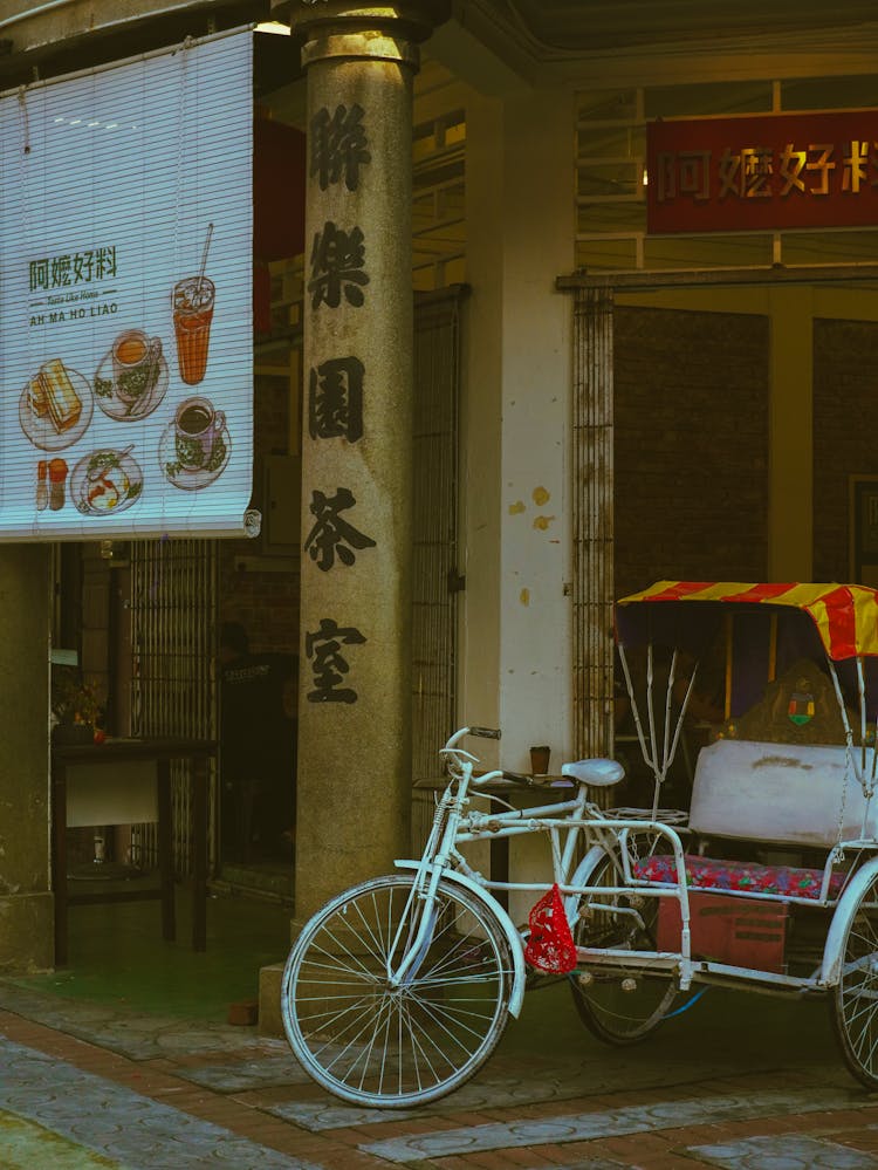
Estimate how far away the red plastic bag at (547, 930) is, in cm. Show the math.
Edge pixels: (546, 891), (568, 974)
Real span ≈ 30.5 cm
Span in pixels = √((568 − 546)² + (974 − 891)²) = 86 px
Focal length ≈ 1810 px
Distance = focal length × real span / span in pixels = 1810 × 30.5 / 86 = 641.9 cm
